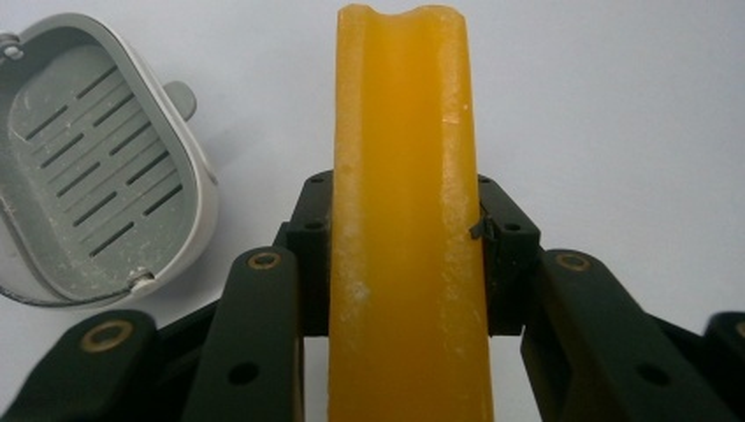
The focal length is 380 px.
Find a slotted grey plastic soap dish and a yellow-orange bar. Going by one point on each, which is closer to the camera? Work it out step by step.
Slotted grey plastic soap dish: at (109, 190), depth ≈ 16.6 cm
Yellow-orange bar: at (406, 334), depth ≈ 7.5 cm
Comparison: 7.5 < 16.6
Answer: yellow-orange bar
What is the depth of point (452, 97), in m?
0.088
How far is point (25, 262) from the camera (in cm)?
15.7
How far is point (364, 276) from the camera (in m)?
0.078
